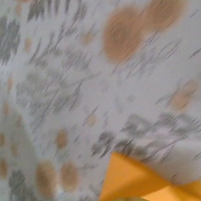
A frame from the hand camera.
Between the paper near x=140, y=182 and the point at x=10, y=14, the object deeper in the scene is the point at x=10, y=14.
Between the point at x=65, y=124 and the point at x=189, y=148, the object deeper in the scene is the point at x=65, y=124.
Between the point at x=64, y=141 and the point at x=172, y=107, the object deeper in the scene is the point at x=64, y=141.
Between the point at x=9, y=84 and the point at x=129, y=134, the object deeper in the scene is the point at x=9, y=84.
